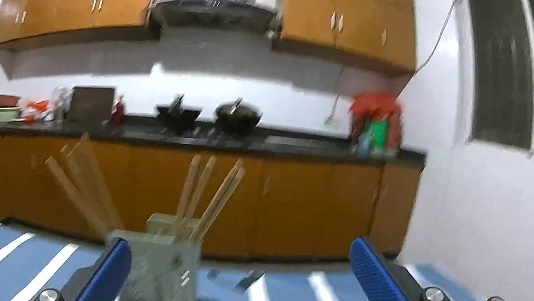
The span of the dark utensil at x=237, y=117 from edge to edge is 0.27 meters.
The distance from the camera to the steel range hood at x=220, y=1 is 1.45 meters.
